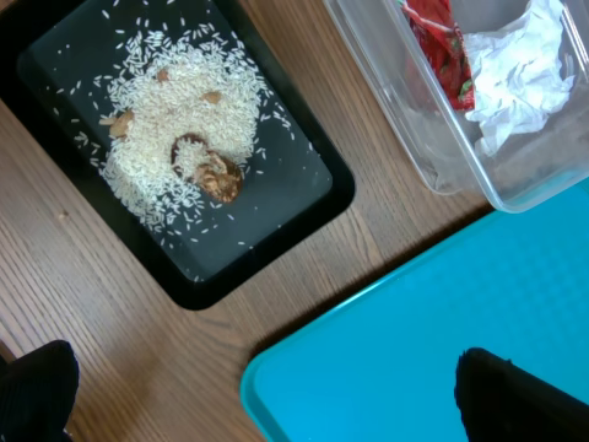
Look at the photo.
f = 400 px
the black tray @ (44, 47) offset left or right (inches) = left by 7.2
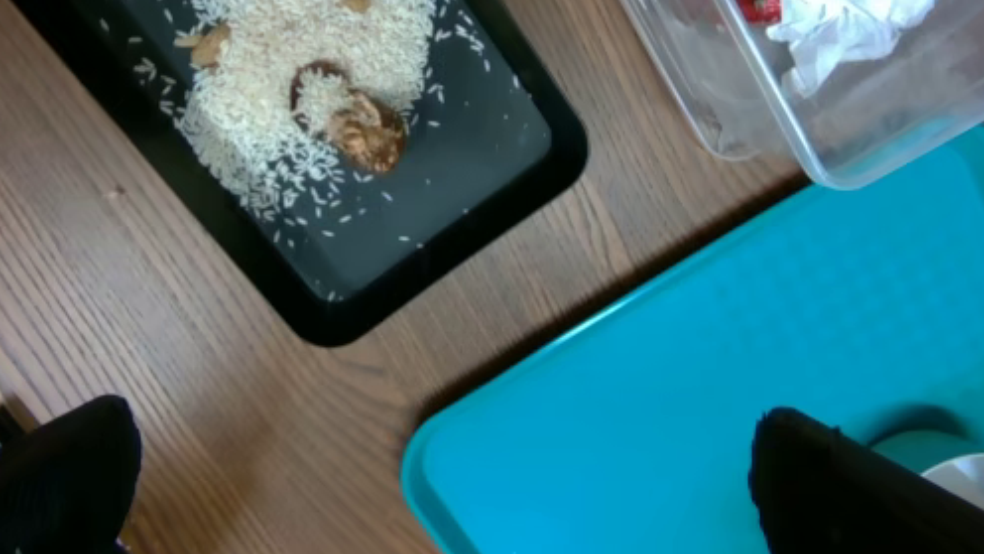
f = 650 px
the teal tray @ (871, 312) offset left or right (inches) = right by 10.5
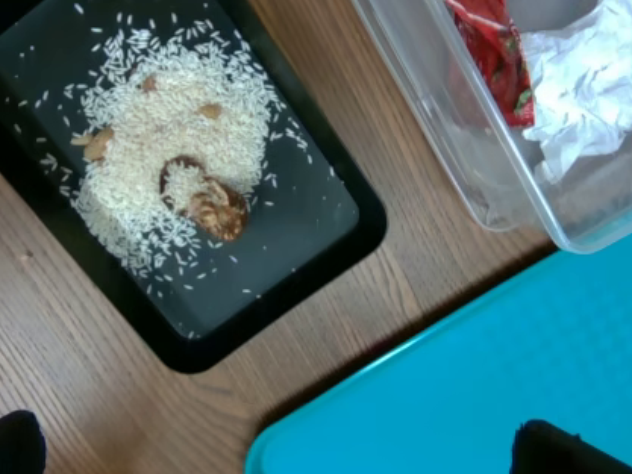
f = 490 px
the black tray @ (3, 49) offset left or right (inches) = left by 7.2
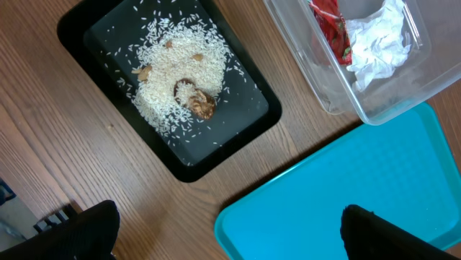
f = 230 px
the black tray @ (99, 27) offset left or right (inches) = left by 7.2
